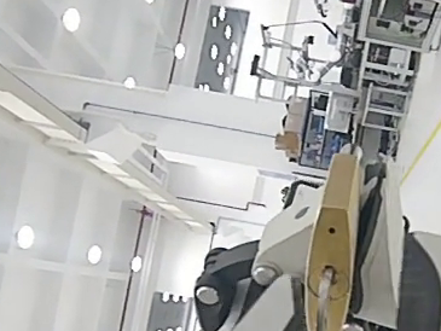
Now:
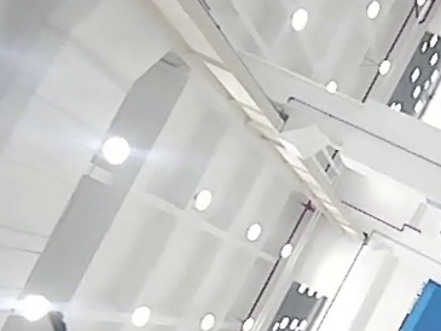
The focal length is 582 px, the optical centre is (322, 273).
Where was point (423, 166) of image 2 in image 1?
[245, 139]
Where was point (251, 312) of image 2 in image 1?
out of view
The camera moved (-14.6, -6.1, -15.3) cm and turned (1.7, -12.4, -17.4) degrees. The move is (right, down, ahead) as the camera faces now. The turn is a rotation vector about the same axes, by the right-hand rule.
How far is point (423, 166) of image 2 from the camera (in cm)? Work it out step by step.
Same point in image 1: (245, 139)
Lens distortion: small
With the camera's turn undone = (245, 139) rotated by (-1.7, 12.4, 17.4) degrees = (411, 159)
Disparity in x = 411 − 423 = -12 px
Pixels from centre = 411 − 322 = 89 px
Depth = (focal length × move right − pixels from centre × move ahead) / disparity = (582 × (-14.6) − 89 × (-15.3)) / (-12) = (-8497.2 − (-1361.7)) / (-12) = -7135.5 / (-12) = 594.6 cm
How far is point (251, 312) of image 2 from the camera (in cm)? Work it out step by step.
Same point in image 1: out of view, so can't triangulate
Estimated depth ≈ 729.1 cm
